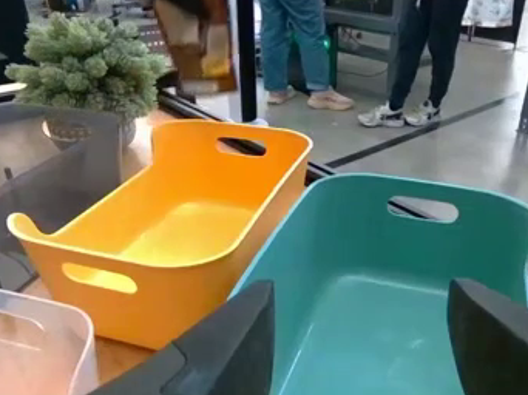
- Which way should a virtual pan shift the view, left or right, so that the teal tub at (380, 360) drifts toward the edge?
A: left
B: right
- A
- Moving the teal tub at (380, 360) which way, right or left, would make it more off-centre in the picture?
A: left
B: right
- B
- If a vertical line through the gripper splits the frame and I delete the piece lacking the brown packet at (198, 40), is it the left or right piece that gets deleted?
A: left
B: right
- B
